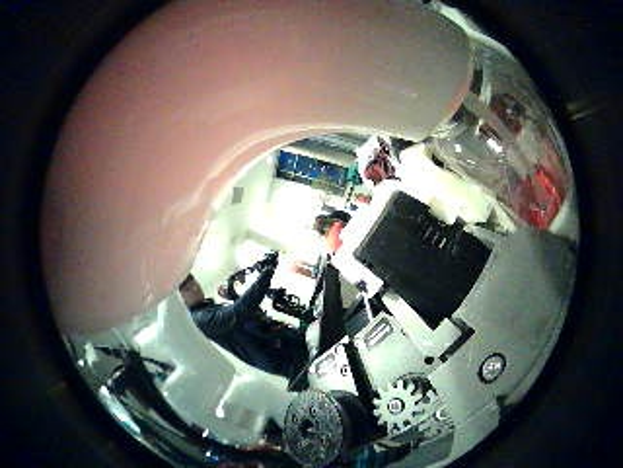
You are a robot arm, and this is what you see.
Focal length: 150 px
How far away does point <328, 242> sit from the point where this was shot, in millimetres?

~1778mm.

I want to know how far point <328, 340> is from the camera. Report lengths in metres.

~0.446m.

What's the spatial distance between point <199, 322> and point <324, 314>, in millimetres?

~748mm.

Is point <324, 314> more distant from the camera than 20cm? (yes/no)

Yes.

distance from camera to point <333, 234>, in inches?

~67.5in.

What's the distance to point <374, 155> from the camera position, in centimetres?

~108.8cm.

